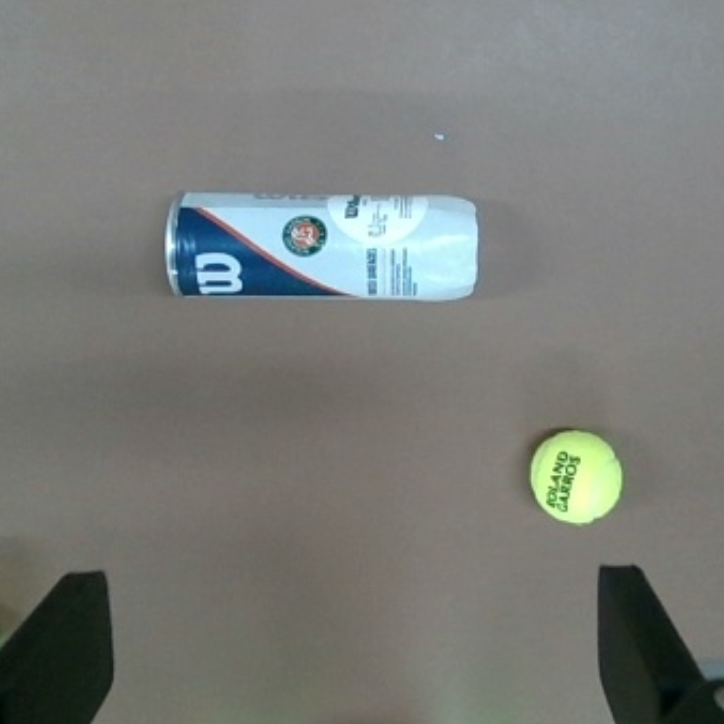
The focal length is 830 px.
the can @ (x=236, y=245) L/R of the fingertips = Left
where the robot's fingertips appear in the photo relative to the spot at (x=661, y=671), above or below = Above
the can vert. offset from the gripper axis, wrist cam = Up by 38 mm
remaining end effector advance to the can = 403 mm
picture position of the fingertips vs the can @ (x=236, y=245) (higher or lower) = Lower
